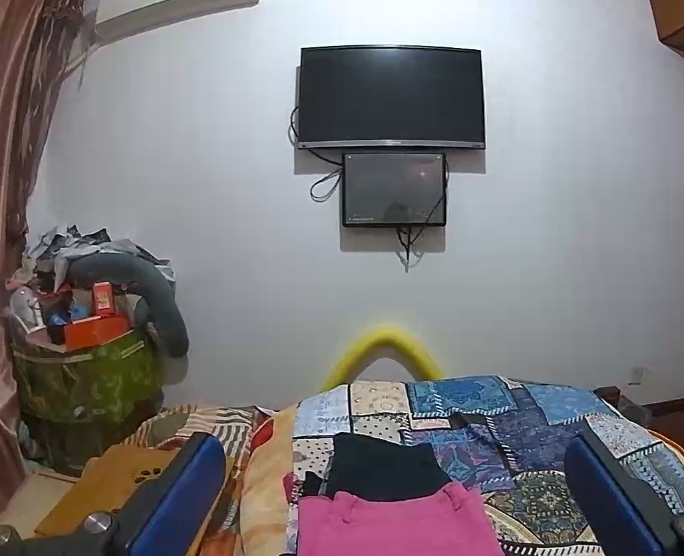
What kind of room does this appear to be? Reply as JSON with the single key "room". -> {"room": "bedroom"}
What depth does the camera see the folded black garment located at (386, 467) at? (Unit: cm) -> approx. 60.8 cm
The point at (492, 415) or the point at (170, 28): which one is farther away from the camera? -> the point at (170, 28)
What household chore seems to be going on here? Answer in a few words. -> Folding or sorting clothes
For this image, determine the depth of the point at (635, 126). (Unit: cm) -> approx. 148.7 cm
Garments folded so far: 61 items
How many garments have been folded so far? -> So far, 61 items have been folded.
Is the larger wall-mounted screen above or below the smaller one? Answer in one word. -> Above
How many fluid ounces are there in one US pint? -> There are 16 fluid ounces in one US pint.
